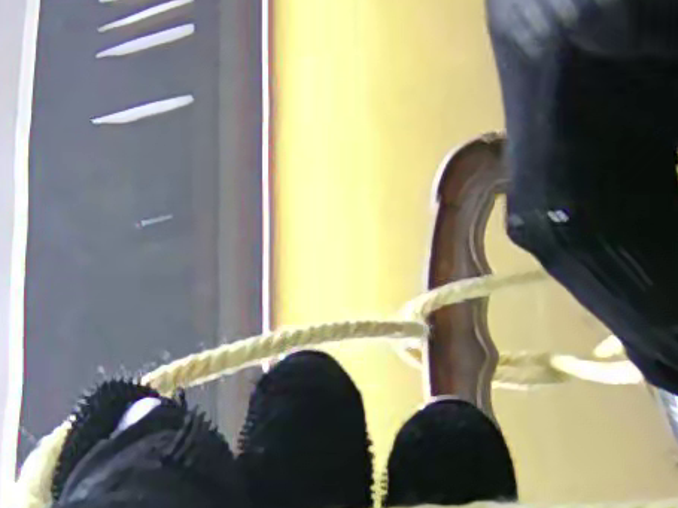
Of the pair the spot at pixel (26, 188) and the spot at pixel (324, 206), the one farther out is the spot at pixel (26, 188).
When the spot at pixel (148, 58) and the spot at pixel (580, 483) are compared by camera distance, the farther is the spot at pixel (148, 58).
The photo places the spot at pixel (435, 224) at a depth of 25 cm.
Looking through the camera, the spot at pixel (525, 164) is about 15 cm away.
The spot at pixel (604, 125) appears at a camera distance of 14 cm.
